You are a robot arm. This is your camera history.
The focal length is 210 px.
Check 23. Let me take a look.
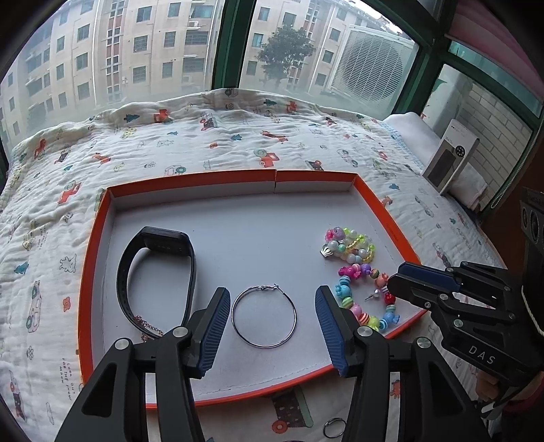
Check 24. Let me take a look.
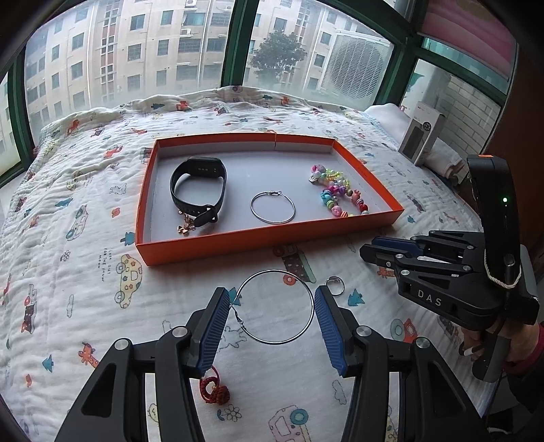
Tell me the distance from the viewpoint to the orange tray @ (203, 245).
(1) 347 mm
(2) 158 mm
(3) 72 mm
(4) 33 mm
(2) 158 mm
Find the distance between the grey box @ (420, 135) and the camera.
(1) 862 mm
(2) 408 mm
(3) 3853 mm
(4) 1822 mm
(2) 408 mm
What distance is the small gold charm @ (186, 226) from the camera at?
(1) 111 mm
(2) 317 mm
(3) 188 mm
(3) 188 mm
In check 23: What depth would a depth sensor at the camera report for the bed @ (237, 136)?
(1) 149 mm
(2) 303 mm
(2) 303 mm
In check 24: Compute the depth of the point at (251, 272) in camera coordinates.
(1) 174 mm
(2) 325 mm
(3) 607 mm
(1) 174 mm
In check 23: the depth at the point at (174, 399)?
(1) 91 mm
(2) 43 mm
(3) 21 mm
(2) 43 mm
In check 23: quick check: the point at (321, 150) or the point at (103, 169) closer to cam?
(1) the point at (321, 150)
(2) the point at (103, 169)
(2) the point at (103, 169)
